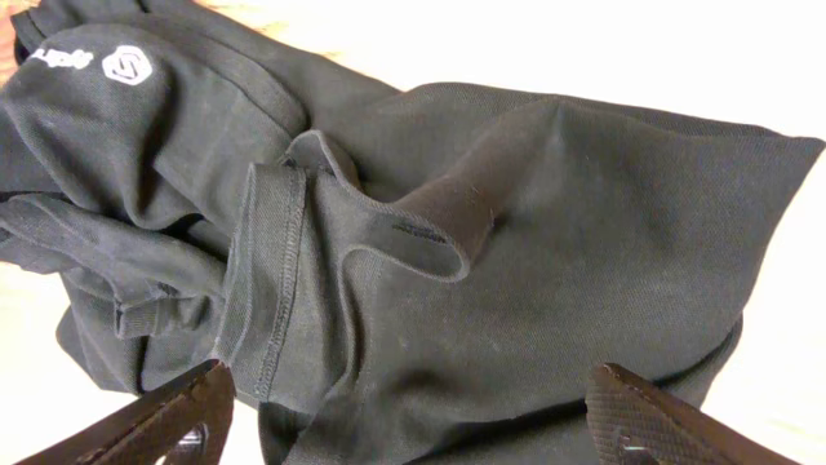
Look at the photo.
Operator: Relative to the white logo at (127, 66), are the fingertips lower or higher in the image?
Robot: lower
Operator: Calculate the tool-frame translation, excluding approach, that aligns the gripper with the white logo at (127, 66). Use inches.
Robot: left: 4.9 / up: 2.4
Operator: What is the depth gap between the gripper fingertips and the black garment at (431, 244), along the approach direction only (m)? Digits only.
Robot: 0.065
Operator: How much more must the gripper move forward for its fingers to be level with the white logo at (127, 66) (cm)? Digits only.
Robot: 12.4
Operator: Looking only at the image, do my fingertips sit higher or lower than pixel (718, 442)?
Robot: higher
